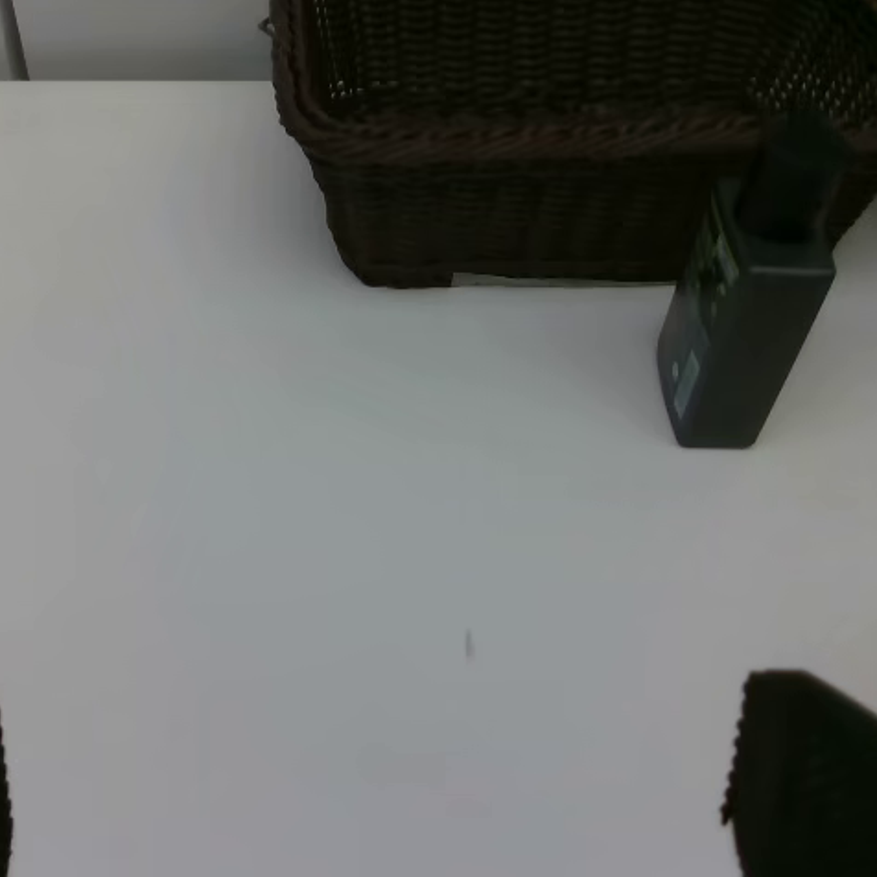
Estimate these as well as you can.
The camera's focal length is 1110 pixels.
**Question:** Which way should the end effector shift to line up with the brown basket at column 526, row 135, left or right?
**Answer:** right

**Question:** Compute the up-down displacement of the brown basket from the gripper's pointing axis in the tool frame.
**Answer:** up: 1.2 centimetres

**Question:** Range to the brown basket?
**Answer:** 45.6 centimetres

